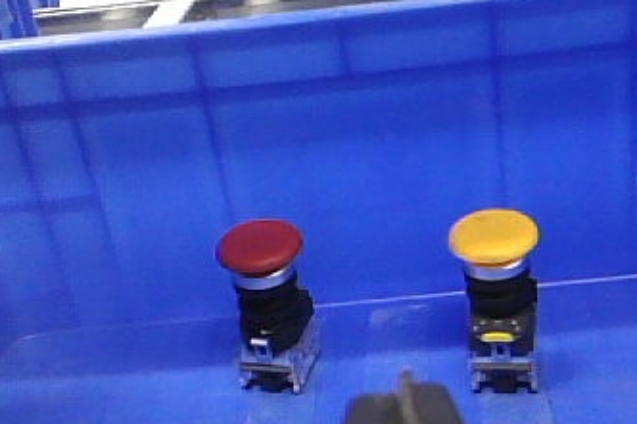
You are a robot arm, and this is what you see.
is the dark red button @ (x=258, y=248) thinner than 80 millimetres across Yep.
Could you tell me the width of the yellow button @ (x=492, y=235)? 37 millimetres.
